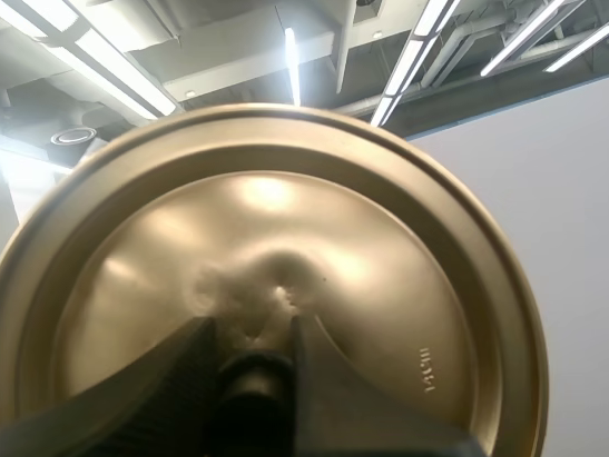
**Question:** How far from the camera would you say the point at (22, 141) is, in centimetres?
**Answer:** The point at (22, 141) has a depth from the camera of 258 centimetres.

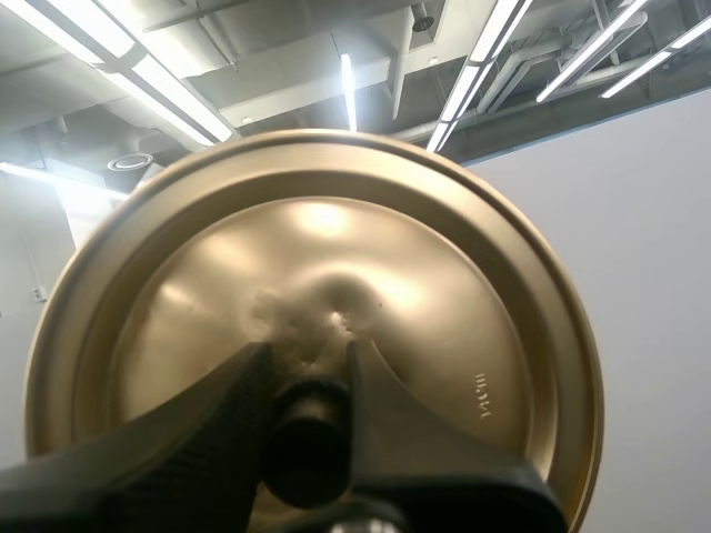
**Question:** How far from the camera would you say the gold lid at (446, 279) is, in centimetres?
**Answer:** The gold lid at (446, 279) has a depth from the camera of 14 centimetres.

